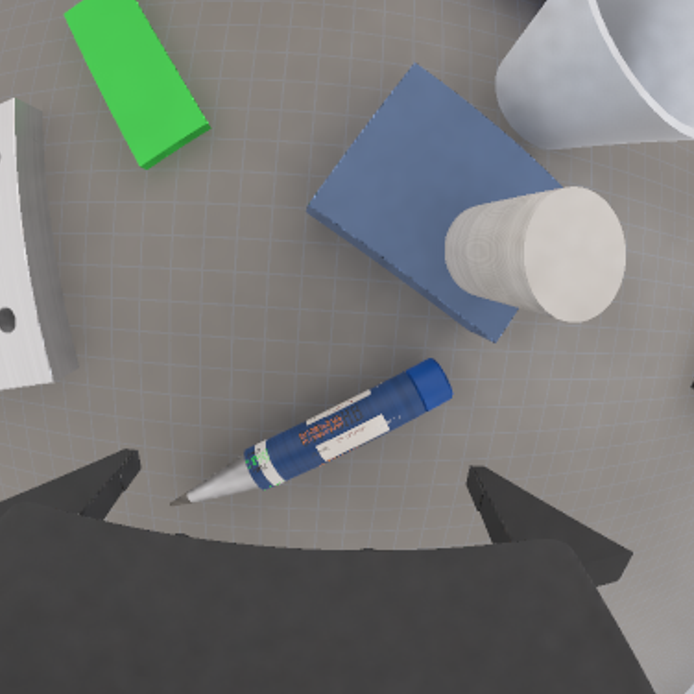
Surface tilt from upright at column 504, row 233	0°
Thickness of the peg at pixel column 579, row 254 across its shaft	31 millimetres
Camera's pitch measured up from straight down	15°
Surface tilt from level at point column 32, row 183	90°
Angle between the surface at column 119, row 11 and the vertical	90°
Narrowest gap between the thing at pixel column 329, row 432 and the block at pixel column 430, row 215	17 millimetres
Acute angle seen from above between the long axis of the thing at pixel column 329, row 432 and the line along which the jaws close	28°
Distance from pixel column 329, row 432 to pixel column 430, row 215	83 millimetres
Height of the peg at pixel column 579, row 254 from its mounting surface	51 millimetres
